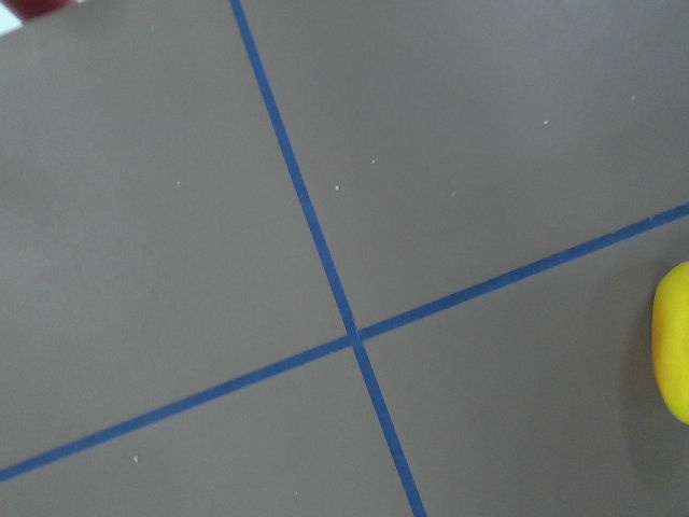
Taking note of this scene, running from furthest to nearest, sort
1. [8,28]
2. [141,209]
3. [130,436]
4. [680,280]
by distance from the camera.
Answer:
[8,28]
[141,209]
[130,436]
[680,280]

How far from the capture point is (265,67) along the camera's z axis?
1.526ft

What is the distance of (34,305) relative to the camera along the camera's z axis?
0.45 metres

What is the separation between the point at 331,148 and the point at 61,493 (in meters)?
0.38

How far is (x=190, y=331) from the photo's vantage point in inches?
17.13

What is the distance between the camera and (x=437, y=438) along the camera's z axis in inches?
15.99

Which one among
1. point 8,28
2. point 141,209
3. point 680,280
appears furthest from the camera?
point 8,28

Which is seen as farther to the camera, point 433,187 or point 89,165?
point 89,165

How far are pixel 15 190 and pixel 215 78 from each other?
21.6 cm

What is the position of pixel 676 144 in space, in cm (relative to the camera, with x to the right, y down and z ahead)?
(28.2, -9.8, 42.3)

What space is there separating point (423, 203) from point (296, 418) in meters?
0.21

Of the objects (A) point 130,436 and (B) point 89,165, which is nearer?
(A) point 130,436

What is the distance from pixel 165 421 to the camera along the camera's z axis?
16.74 inches

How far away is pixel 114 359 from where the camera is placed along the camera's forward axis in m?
0.44

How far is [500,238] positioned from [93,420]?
0.38 m

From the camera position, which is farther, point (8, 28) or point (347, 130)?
point (8, 28)

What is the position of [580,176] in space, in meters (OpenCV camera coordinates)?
(0.202, -0.072, 0.426)

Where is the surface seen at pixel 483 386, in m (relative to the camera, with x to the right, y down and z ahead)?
(0.114, 0.103, 0.409)

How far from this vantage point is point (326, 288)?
431mm

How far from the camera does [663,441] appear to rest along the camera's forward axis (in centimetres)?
39.1

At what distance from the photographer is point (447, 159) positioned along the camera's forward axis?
0.44m

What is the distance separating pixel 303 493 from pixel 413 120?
0.33m

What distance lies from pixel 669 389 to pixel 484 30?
1.093ft
